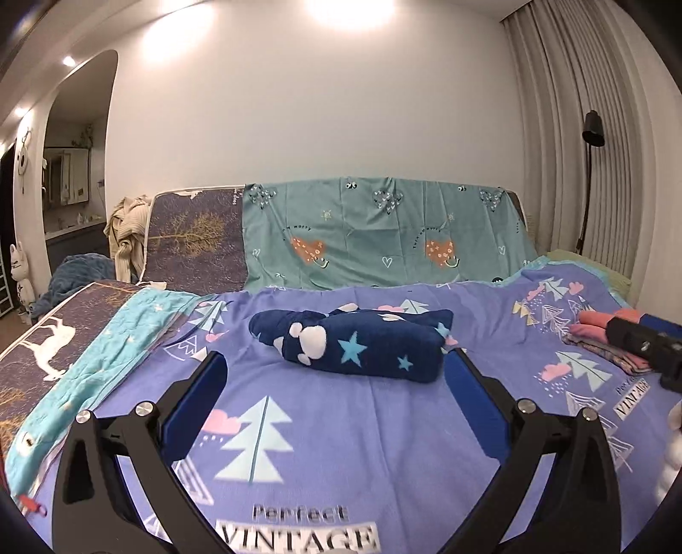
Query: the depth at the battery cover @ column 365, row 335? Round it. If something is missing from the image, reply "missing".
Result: missing
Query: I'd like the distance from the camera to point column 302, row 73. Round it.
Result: 108 centimeters
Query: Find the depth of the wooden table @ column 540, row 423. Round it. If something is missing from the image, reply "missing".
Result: missing
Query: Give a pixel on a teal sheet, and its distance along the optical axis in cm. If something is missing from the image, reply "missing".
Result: column 384, row 238, 112 centimeters
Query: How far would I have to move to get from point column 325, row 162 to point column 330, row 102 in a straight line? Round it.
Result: 34 centimeters
